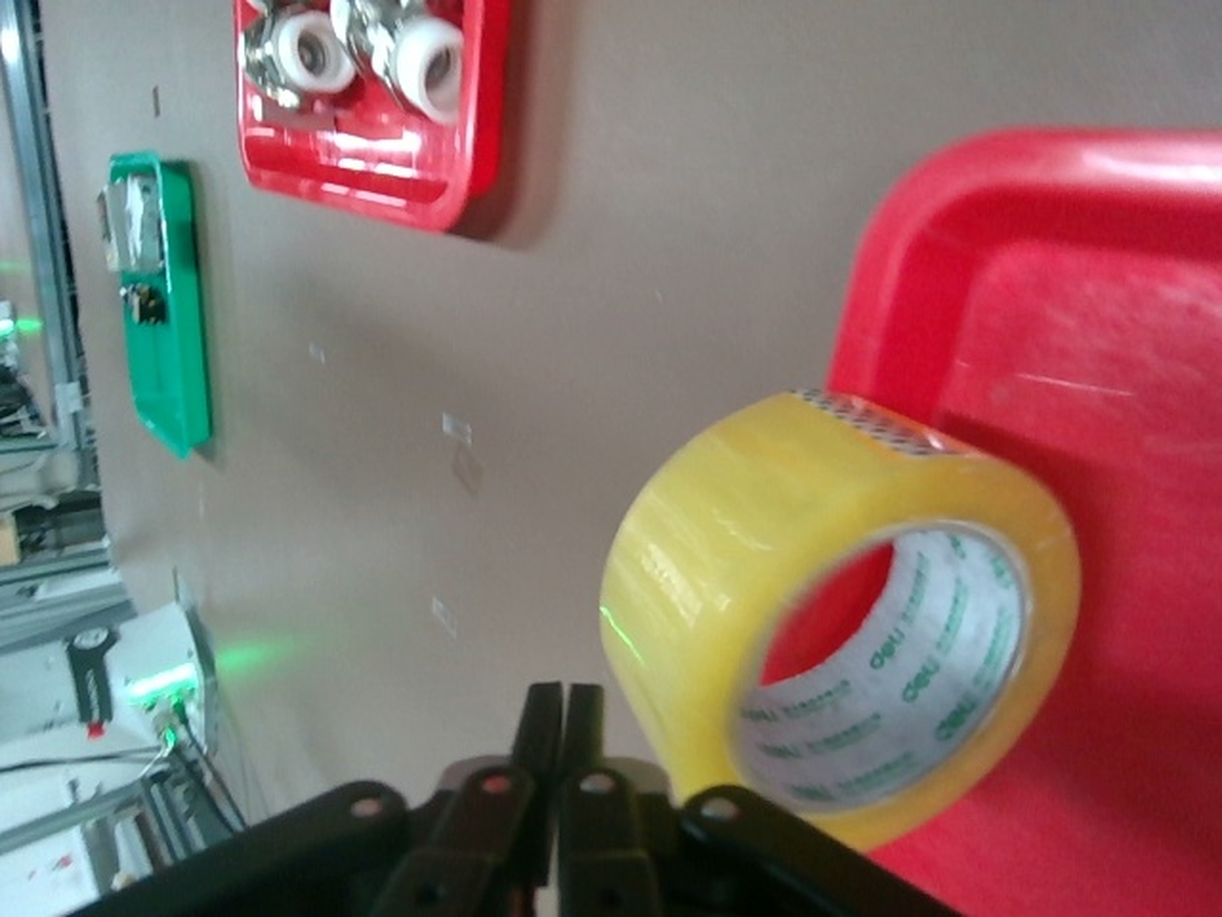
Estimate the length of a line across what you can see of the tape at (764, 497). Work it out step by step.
Real size ≈ 12.3 cm
Edge pixels: (617, 537), (1036, 712)
Apparent size = √((1036 - 617)² + (712 - 537)²) = 454 px
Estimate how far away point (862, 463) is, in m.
0.158
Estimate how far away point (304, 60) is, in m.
0.437
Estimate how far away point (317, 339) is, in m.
0.573
